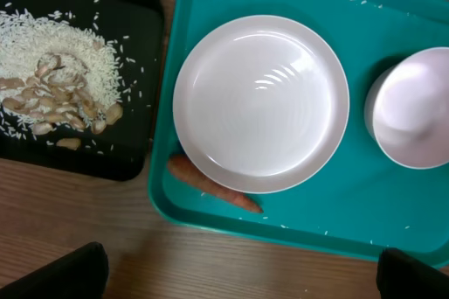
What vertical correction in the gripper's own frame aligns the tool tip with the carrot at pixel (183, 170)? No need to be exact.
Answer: You'd move 8 cm down.
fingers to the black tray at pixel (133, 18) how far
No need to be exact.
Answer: Something like 28 cm.
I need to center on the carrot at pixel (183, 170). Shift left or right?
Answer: I'd say left.
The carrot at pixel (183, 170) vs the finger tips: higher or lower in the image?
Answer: The carrot at pixel (183, 170) is higher in the image.
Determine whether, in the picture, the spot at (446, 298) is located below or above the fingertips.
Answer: The spot at (446, 298) appears below the fingertips in the picture.
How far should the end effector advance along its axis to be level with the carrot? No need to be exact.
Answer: Roughly 20 cm ahead of the tips.
